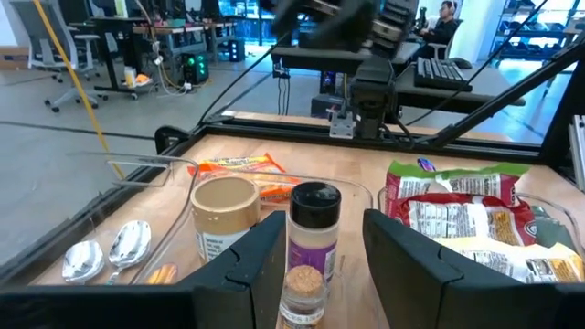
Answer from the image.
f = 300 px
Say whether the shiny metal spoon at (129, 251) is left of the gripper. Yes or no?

Yes

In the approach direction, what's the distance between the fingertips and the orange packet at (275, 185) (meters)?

0.299 m

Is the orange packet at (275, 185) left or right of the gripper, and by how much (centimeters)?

Left by 3.9 cm

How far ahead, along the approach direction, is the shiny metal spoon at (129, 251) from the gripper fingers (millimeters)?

173 mm

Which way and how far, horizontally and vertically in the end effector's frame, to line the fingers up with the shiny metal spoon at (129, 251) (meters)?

Left by 0.192 m; down by 0.141 m

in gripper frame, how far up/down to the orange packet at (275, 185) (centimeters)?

Down by 11.7 cm

